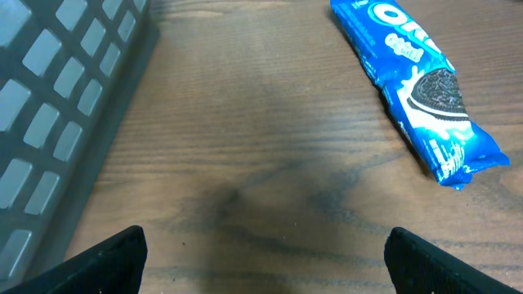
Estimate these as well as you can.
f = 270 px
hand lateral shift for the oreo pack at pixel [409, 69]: Right 10.9 centimeters.
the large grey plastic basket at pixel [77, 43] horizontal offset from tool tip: Left 11.9 centimeters.
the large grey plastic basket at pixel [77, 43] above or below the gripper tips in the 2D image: Above.
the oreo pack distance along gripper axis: 13.0 centimeters.
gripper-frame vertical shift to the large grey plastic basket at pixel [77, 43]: Up 5.8 centimeters.
